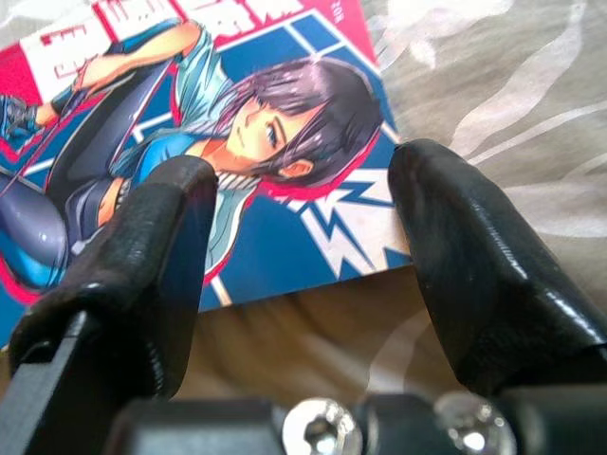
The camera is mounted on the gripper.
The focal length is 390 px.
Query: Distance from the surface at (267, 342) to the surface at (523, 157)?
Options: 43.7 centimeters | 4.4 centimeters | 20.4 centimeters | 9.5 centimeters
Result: 9.5 centimeters
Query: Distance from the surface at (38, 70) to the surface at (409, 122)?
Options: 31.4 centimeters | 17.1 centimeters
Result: 17.1 centimeters
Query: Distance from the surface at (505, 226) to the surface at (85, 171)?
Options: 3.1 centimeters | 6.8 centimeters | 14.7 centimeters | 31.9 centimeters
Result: 14.7 centimeters
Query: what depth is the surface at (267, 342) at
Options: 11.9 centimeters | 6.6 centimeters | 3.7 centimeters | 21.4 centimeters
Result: 11.9 centimeters
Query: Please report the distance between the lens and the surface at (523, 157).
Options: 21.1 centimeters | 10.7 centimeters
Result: 10.7 centimeters
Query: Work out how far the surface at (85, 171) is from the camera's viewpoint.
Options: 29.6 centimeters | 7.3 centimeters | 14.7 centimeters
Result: 14.7 centimeters
